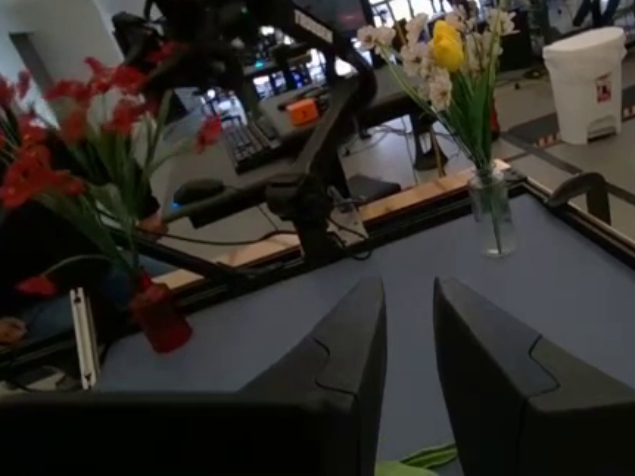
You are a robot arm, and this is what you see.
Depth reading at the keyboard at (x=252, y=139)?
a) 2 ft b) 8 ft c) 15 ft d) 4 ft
d
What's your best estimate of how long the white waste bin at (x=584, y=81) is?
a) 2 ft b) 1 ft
a
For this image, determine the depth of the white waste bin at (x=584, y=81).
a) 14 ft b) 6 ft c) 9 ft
c
